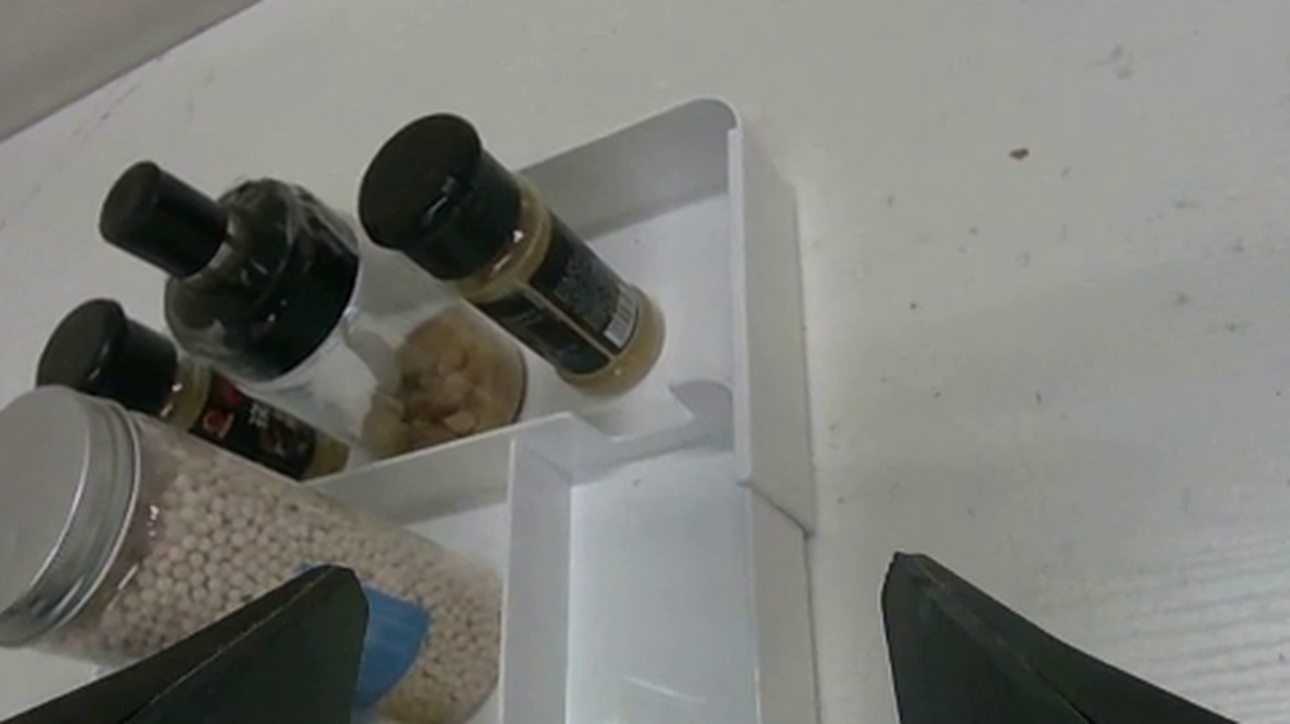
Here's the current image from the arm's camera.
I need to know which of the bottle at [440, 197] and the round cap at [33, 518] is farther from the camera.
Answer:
The bottle
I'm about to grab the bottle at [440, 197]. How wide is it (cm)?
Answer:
Around 3.4 cm
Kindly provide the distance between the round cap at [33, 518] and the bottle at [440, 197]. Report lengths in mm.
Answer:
Around 121 mm
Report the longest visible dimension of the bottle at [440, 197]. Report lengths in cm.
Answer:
Around 10.9 cm
